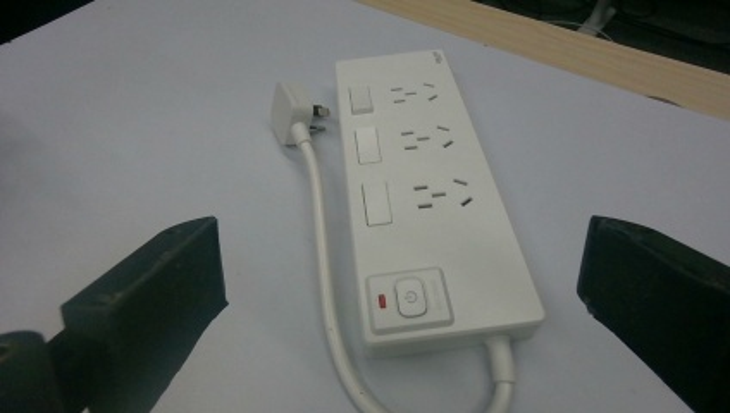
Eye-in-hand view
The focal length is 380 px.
Prompt: Measuring in pixels up from the bottom edge of the photo, is the plug at a lesser height than the power strip?
Response: no

Prompt: For a vector drawn from the plug to the power strip in image coordinates, does its horizontal component point left or right?
Response: right

Prompt: The arm sets a ruler down so it separates the plug from the power strip. Which side of the ruler is the power strip on in the image, right or left?
Response: right

Prompt: Which is nearer to bumping into the bottom border of the picture: the plug or the power strip?
Response: the power strip

